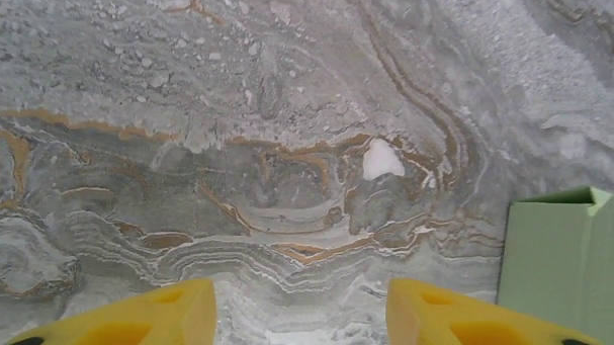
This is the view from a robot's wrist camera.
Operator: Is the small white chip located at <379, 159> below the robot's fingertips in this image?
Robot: No.
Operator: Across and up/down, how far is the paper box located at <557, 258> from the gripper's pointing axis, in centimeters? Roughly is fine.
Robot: 11 cm to the right and 4 cm down.
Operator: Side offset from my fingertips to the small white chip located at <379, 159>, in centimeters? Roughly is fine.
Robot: 3 cm to the right.
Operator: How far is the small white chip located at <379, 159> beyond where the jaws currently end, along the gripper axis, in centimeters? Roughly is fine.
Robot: 9 cm.
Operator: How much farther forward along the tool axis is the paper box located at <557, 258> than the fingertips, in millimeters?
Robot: 64 mm.
